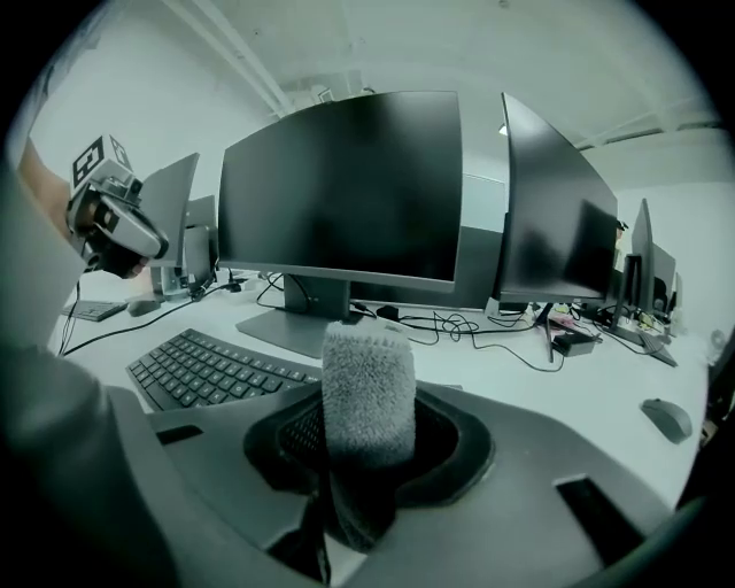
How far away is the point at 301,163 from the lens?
25.5 centimetres

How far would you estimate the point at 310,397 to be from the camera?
0.070m

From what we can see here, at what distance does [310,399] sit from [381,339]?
0.140ft

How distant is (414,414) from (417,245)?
21.4cm

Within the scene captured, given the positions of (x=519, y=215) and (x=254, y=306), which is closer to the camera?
(x=519, y=215)

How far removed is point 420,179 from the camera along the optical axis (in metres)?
0.213

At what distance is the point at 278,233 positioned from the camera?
29.8cm

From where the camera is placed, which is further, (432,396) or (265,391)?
(265,391)

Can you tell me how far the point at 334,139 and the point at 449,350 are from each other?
41.1 cm

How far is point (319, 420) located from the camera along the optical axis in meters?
0.066

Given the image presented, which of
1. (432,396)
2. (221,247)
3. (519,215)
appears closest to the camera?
(432,396)

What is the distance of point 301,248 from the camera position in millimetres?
290

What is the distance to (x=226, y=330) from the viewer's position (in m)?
0.286

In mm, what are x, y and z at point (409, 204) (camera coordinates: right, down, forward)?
(58, -125, 226)

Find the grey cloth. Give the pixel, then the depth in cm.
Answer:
[368, 397], 6.1 cm

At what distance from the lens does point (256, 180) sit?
288mm

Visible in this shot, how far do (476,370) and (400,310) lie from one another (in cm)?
26.6

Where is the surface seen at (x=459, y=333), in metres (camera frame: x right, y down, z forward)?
(0.193, 0.084, 0.338)
